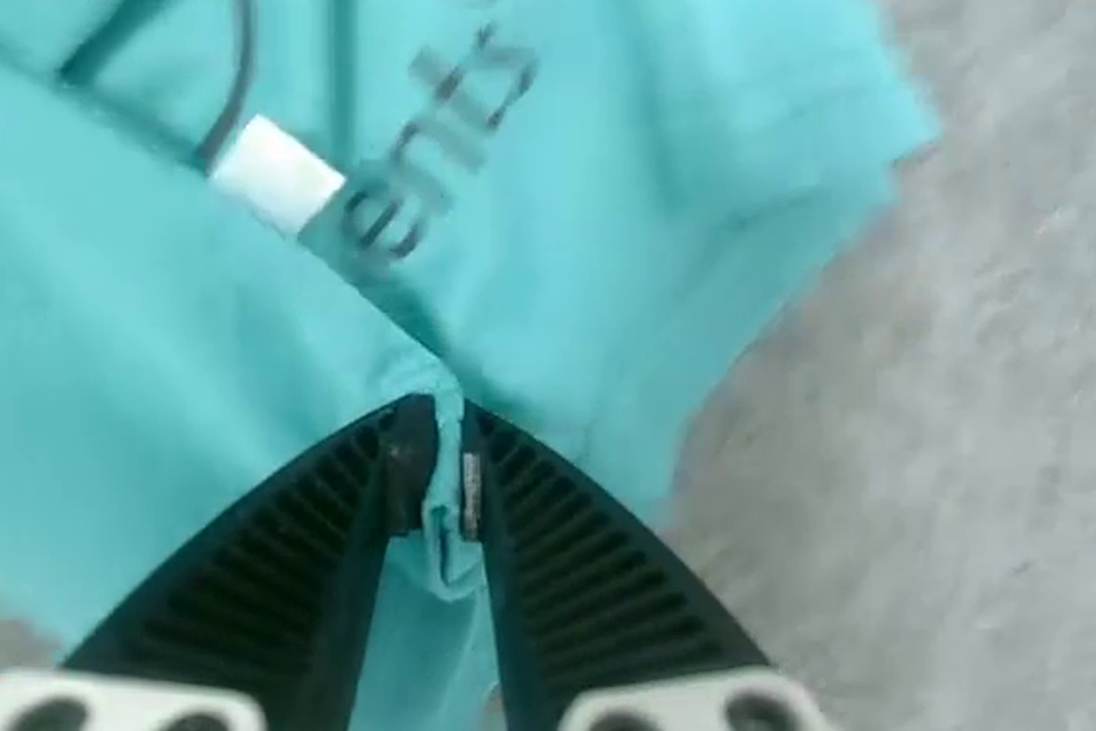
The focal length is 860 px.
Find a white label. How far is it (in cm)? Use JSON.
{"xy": [279, 175], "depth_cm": 12.6}
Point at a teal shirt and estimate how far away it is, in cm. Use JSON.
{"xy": [158, 206], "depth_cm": 12.2}
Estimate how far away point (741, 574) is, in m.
0.172
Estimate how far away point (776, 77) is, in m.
0.131
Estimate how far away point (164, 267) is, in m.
0.123
